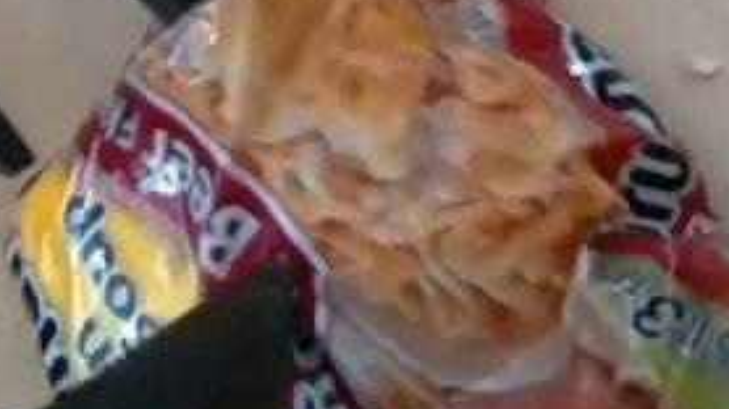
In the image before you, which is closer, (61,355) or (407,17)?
(407,17)

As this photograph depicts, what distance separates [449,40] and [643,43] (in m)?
0.029

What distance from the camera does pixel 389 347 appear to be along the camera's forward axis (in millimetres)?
100

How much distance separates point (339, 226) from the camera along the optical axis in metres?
0.104

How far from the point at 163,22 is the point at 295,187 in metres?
0.035

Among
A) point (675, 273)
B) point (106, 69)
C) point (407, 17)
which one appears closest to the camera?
point (675, 273)

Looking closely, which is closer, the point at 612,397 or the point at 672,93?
the point at 612,397

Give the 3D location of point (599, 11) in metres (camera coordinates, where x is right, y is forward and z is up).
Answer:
(0.033, 0.117, 0.027)

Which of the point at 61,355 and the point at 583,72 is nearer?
the point at 583,72

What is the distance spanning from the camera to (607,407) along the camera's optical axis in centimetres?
8.8

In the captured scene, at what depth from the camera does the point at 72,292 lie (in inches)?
4.99

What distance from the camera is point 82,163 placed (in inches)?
5.01

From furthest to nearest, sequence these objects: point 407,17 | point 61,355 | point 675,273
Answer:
point 61,355 → point 407,17 → point 675,273

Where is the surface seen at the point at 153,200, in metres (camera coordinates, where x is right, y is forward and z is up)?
(-0.029, 0.119, 0.001)

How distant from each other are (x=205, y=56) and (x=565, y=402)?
65 mm

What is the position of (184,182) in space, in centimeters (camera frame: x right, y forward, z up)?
(-2.4, 11.6, 0.3)

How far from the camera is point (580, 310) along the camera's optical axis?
0.090 meters

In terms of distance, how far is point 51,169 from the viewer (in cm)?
13.3

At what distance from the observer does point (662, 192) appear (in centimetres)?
9.5

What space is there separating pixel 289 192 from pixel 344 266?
12mm

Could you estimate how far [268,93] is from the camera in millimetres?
111

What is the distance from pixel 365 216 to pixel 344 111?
0.014 meters

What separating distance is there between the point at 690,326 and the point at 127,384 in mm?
54
